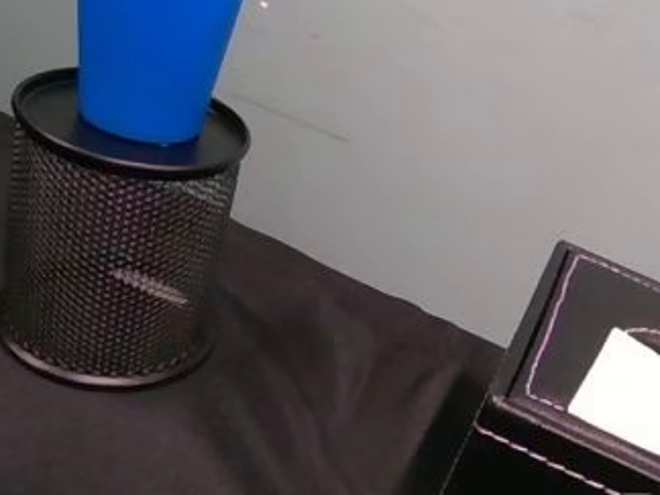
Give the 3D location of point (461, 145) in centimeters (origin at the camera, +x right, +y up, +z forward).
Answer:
(11.6, 8.9, 70.1)

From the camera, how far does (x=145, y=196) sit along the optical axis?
0.277 meters

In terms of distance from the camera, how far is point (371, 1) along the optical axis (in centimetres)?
68.4

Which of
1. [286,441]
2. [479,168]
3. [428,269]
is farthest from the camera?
[428,269]

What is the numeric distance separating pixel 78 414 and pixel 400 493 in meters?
0.125

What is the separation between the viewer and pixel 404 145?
0.722 m

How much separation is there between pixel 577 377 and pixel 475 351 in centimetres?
18.1

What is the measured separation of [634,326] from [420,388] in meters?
0.124

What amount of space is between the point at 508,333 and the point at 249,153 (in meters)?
0.303

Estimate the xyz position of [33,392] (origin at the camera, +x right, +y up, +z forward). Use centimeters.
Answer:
(-11.0, -5.4, 30.8)

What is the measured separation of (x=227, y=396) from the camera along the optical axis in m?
0.332

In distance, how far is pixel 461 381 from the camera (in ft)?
1.258

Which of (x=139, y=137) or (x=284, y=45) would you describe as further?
(x=284, y=45)

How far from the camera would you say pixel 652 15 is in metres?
0.603

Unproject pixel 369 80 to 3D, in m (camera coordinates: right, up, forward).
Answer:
(0.036, 0.147, 0.711)

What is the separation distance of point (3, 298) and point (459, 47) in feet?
1.500

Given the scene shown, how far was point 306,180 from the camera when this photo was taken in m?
0.774

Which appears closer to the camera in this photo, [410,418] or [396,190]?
[410,418]

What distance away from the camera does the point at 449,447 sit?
1.116 ft

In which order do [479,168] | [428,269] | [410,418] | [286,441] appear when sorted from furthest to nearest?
[428,269] > [479,168] > [410,418] > [286,441]

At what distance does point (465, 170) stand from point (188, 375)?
431 mm

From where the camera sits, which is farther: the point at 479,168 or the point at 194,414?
the point at 479,168

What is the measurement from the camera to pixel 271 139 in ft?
2.531
